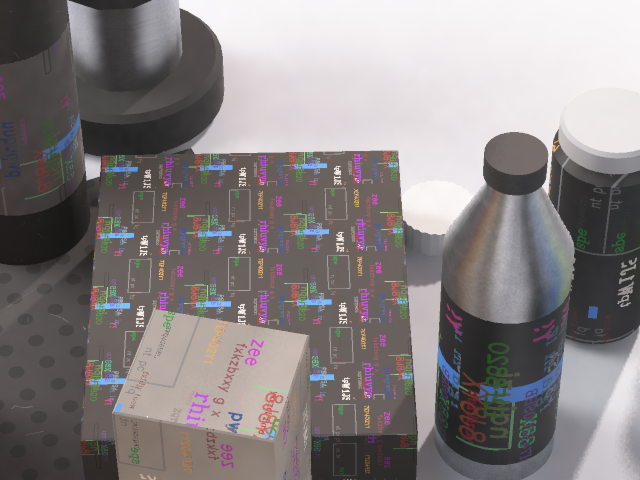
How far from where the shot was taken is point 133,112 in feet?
4.24

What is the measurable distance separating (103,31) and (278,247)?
7.67 inches

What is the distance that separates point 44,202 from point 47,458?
0.16m

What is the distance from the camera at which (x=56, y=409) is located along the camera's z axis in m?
1.17

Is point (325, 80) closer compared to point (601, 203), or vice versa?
point (601, 203)

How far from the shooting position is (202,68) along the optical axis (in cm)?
132.0

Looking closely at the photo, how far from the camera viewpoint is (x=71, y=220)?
1.25 meters

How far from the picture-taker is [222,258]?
1.16 m

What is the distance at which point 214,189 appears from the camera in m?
1.20

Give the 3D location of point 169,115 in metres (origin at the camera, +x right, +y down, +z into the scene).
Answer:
(-0.090, -0.074, 1.296)

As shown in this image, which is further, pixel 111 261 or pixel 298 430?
pixel 111 261

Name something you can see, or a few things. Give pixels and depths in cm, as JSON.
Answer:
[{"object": "box", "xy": [265, 272], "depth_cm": 115.5}, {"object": "bottle", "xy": [503, 319], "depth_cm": 104.7}]

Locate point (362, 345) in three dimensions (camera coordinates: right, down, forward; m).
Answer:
(0.022, 0.054, 1.117)

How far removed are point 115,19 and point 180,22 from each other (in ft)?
0.30

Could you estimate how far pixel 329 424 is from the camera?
3.540 feet

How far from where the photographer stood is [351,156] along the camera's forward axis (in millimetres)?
1220

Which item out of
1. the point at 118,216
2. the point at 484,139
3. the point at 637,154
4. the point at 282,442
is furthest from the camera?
the point at 484,139
